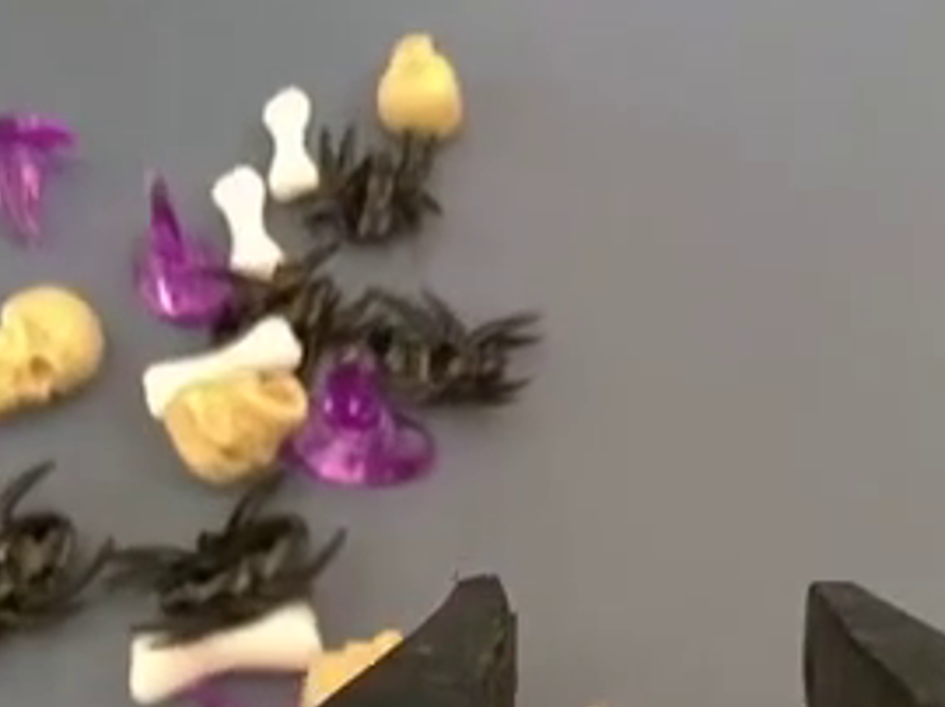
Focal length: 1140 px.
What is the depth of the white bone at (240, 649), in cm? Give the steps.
Real span ≈ 2.4 cm
Edge pixels: (130, 672), (315, 634)
Span in pixels = √((315 - 130)² + (672 - 634)²) = 189 px
Distance from the camera = focal length · real span / span in pixels = 1140 · 2.4 / 189 = 14.5 cm
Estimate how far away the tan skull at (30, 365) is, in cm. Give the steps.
Real span ≈ 1.7 cm
Edge pixels: (8, 299), (44, 405)
Span in pixels = √((44 - 8)² + (405 - 299)²) = 112 px
Distance from the camera = focal length · real span / span in pixels = 1140 · 1.7 / 112 = 17.3 cm
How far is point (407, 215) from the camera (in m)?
0.20
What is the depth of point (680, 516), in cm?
17.0
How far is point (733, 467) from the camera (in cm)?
17.6
